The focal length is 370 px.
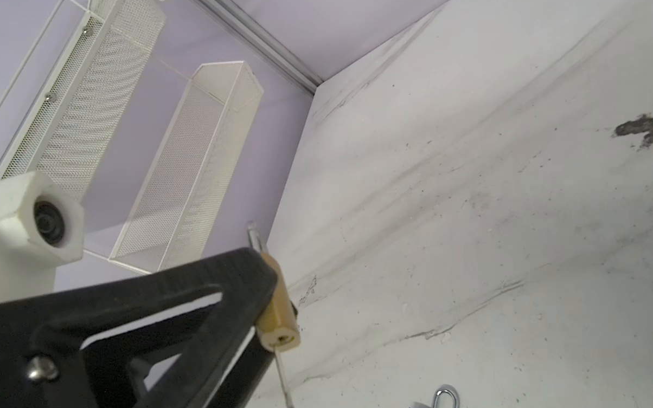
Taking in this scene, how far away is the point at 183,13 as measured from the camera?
0.668 meters

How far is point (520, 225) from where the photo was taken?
0.321 m

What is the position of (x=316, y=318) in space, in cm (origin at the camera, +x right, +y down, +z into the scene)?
(-1.5, 14.1, 46.9)

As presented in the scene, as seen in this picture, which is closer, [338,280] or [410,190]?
[410,190]

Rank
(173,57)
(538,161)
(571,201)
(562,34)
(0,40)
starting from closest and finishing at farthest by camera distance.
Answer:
(571,201)
(538,161)
(562,34)
(0,40)
(173,57)

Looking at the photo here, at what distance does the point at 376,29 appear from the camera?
66.5 cm

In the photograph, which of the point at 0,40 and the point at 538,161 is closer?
the point at 538,161

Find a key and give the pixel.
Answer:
(286, 383)

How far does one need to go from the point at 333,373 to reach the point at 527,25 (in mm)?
409

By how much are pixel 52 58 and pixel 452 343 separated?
63.4 centimetres

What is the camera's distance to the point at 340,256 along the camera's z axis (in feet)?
1.597

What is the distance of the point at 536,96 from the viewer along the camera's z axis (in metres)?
0.368

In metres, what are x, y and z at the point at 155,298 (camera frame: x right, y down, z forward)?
(-0.049, 0.026, 0.099)

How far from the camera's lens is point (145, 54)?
49.7 centimetres

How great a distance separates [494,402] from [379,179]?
28.3 cm

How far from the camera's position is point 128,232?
1.789ft

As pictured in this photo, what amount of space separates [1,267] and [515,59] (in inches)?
17.84

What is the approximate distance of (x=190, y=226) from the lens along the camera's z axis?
0.481 meters
